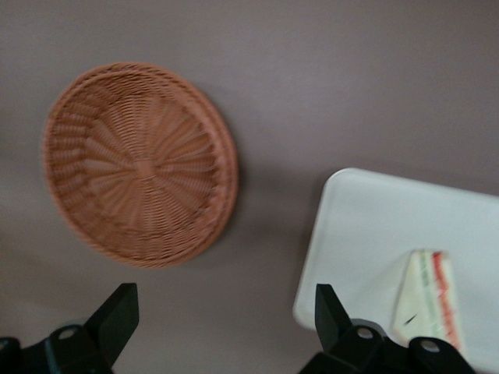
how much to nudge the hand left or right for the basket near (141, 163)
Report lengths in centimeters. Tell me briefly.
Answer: Best guess: 15.6 centimeters left.
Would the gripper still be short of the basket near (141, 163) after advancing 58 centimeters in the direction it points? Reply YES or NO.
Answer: NO
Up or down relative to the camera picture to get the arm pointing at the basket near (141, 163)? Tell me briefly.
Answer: In the picture, up.
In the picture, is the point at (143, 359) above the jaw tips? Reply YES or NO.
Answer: NO.
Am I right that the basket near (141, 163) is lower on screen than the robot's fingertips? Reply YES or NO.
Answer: NO.
